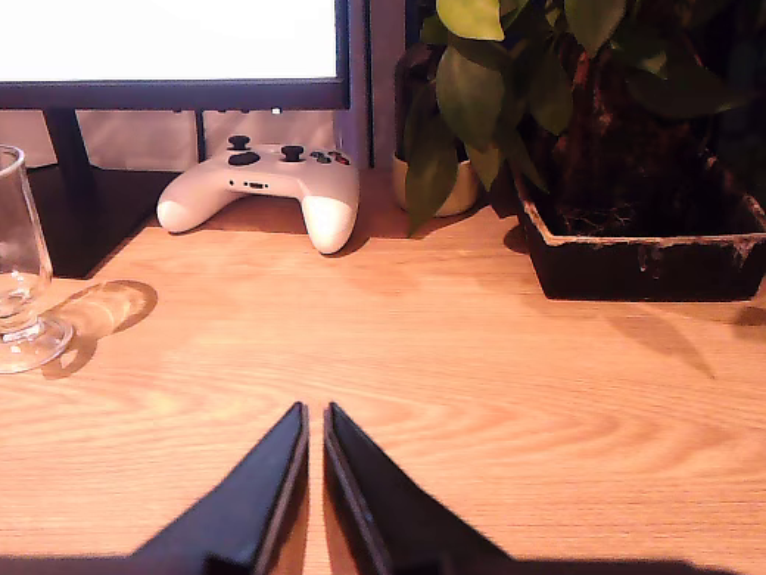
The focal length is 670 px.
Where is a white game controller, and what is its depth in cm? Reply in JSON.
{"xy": [321, 179], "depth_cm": 50.7}
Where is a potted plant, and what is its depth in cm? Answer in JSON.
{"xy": [545, 49], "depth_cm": 43.5}
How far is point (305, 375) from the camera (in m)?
0.361
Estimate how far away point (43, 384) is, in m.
0.361
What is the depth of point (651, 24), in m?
0.415
